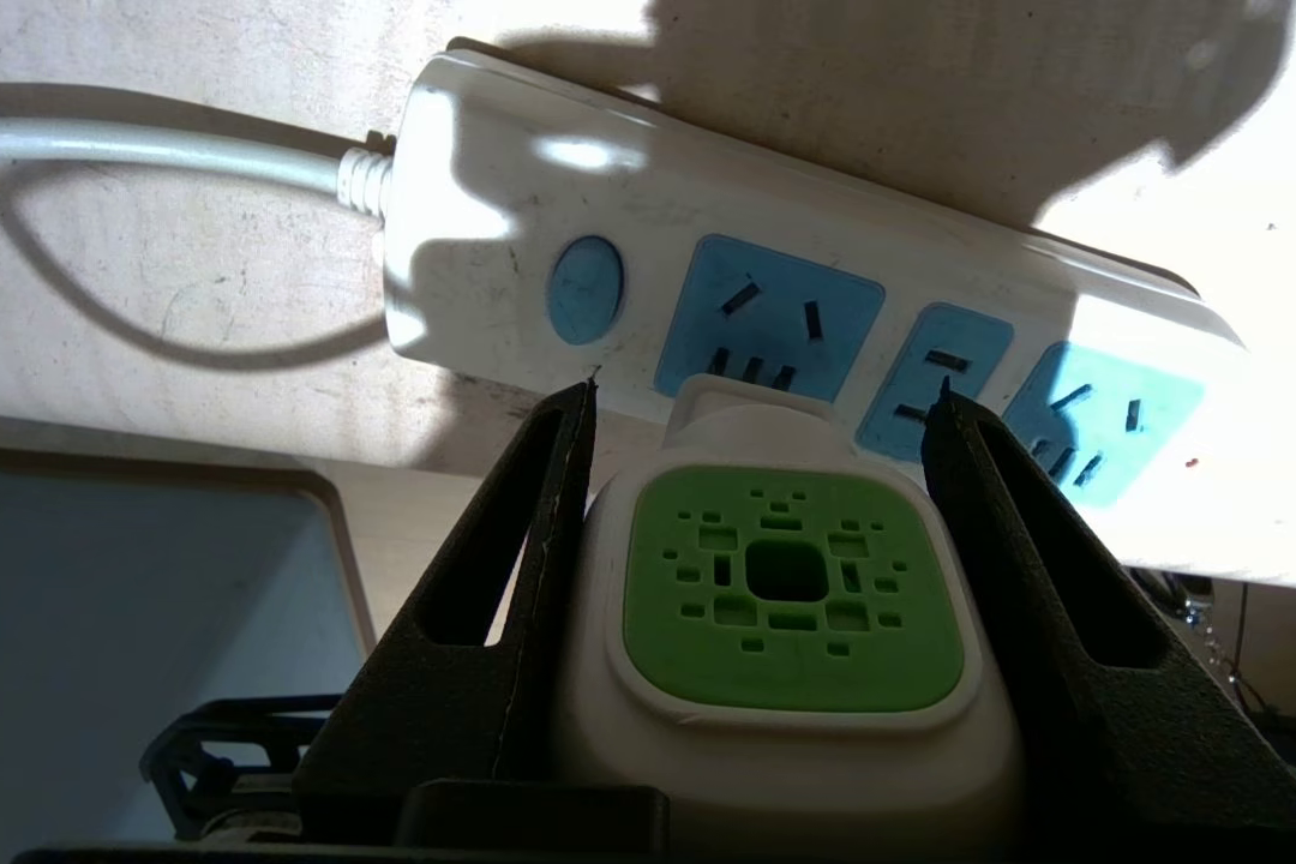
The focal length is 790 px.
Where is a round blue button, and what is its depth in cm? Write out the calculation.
Pixel: (583, 291)
Opposite edges: (584, 237), (584, 345)
Size in the image = 345 - 237 = 108 px
True size: about 2.1 cm
Depth = focal length * true size / size in the image = 790 * 2.1 / 108 = 15.4 cm
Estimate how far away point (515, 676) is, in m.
0.07
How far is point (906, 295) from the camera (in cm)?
14.6
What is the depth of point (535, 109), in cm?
13.8
